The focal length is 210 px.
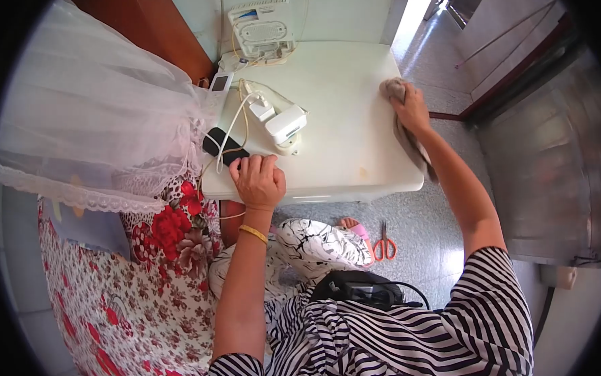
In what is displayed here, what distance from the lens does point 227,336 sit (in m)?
0.203

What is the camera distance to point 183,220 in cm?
39.3

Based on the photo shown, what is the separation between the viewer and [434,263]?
2.559 ft

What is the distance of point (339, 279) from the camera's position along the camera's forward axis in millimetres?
389

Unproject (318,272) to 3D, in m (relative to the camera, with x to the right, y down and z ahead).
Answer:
(0.044, 0.213, 0.490)

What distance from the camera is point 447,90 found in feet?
2.985

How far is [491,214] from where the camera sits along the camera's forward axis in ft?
0.725

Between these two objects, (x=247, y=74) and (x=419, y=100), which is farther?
(x=247, y=74)

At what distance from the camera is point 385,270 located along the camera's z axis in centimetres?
79.3

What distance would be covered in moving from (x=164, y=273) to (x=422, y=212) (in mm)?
998

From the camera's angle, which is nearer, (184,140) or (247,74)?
(184,140)

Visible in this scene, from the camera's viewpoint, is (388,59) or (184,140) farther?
(388,59)

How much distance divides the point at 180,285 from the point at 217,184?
256 millimetres

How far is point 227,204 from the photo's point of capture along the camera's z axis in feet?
1.978

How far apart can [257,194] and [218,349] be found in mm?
258

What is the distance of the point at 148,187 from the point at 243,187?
0.275m

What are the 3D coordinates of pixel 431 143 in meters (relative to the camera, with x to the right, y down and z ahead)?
(0.233, -0.081, 0.312)

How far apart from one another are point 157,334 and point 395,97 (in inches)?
33.76

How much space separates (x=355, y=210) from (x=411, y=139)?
1.688 feet

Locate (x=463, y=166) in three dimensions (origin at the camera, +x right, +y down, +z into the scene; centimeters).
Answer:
(27.0, -3.7, 26.5)

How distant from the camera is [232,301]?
24.0 centimetres
